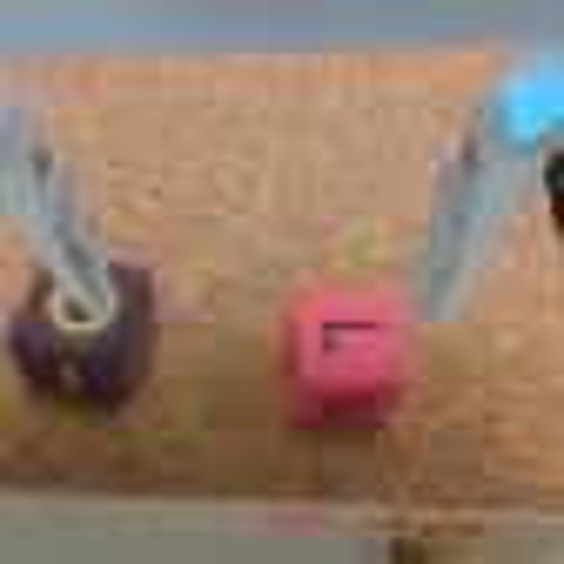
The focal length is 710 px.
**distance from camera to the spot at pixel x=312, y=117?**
About 0.326 metres

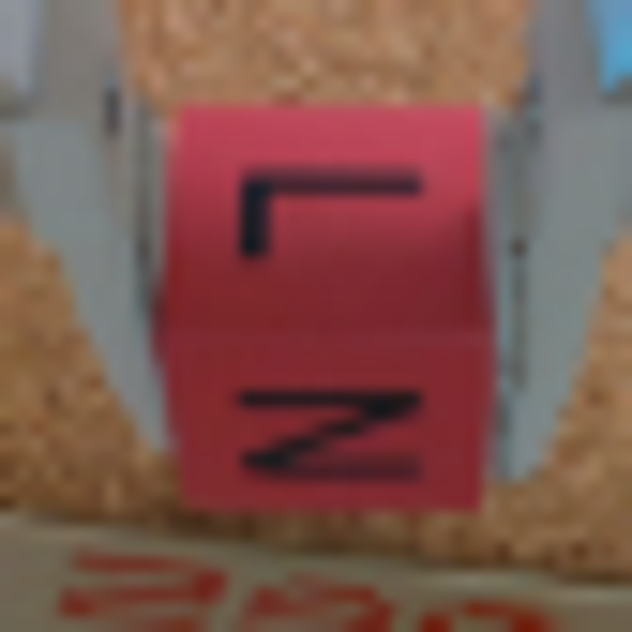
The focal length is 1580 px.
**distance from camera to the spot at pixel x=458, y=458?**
About 0.210 metres

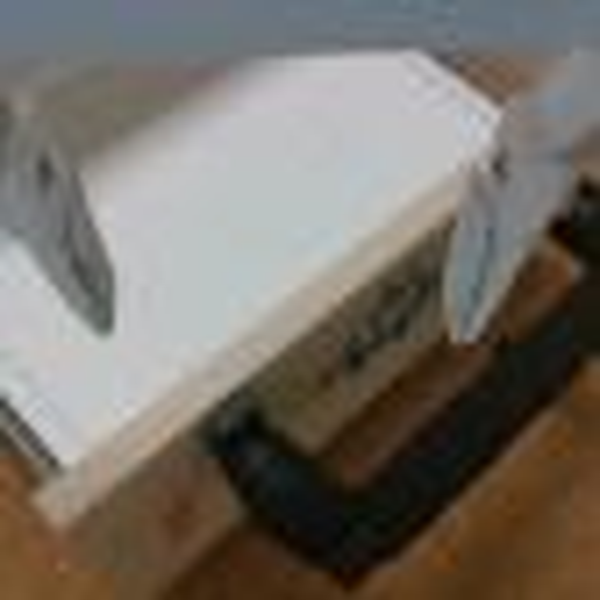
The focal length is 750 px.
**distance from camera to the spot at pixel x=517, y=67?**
About 0.552 metres

